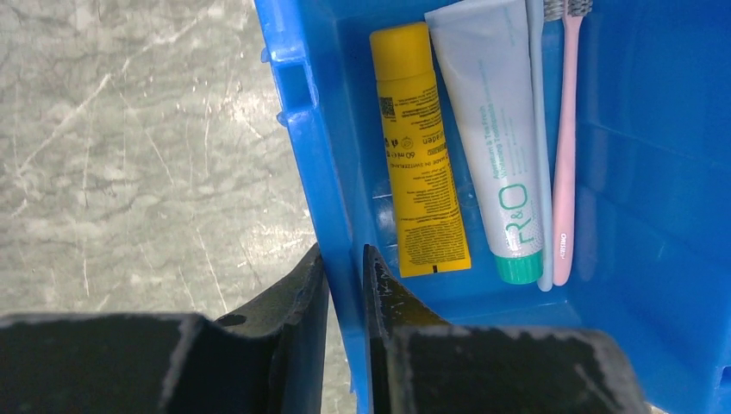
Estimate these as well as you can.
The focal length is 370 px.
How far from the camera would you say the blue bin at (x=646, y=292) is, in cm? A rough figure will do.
18
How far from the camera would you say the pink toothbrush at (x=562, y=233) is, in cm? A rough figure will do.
23
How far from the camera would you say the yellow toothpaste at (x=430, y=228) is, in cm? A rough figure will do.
22
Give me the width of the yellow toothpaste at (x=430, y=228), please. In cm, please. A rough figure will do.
3
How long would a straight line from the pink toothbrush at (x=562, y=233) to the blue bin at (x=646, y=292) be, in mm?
54
